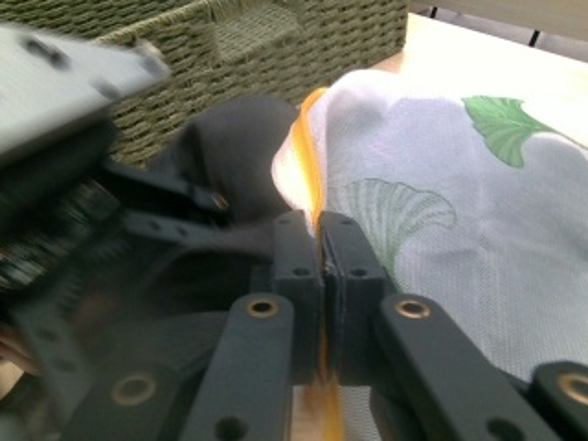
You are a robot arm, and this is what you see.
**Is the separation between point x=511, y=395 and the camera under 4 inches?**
yep

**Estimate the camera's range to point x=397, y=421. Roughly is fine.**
3 inches

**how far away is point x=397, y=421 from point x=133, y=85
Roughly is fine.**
3 inches

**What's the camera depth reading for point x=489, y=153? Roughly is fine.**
7 inches

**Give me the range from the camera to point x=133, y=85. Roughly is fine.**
3 inches

